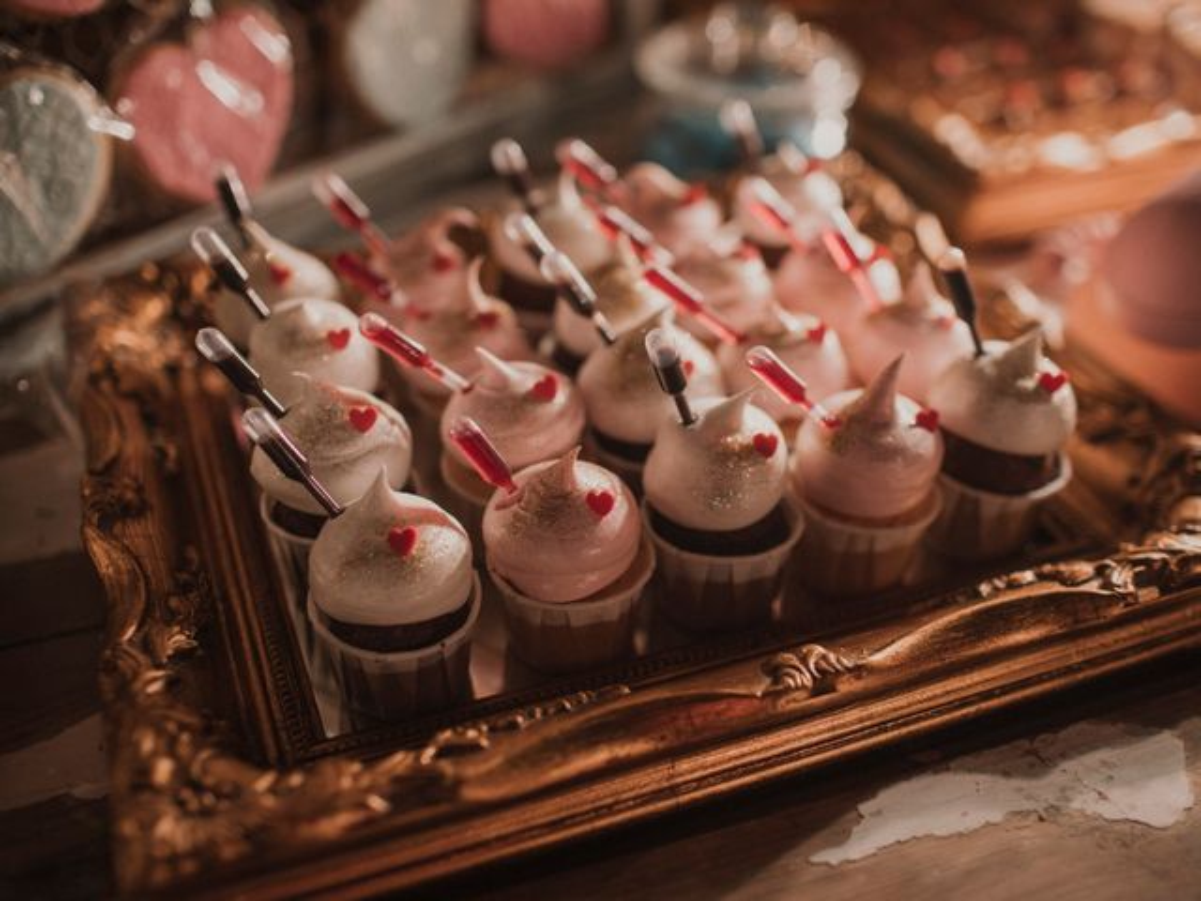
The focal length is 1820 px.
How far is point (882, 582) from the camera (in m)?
0.595
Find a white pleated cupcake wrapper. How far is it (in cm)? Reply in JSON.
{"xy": [402, 669], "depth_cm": 53.4}
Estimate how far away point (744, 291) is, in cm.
64.8
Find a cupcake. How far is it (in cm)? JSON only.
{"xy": [395, 603], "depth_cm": 52.3}
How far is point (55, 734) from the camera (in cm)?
54.8
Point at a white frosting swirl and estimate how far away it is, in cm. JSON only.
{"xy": [867, 453], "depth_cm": 56.4}
